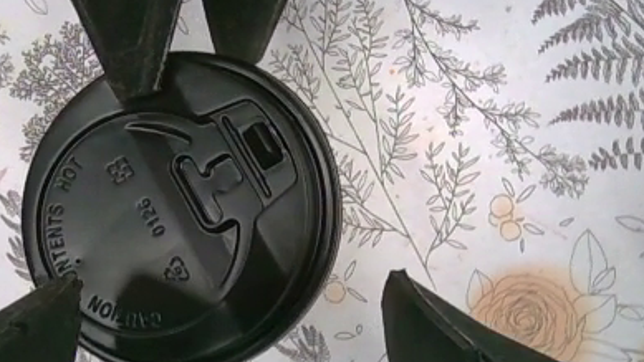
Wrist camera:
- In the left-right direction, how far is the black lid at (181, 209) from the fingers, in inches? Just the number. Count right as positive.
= -0.5
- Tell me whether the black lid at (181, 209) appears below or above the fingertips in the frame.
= above
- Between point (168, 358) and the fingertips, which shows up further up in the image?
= the fingertips
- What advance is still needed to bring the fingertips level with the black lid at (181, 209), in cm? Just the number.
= 2.7
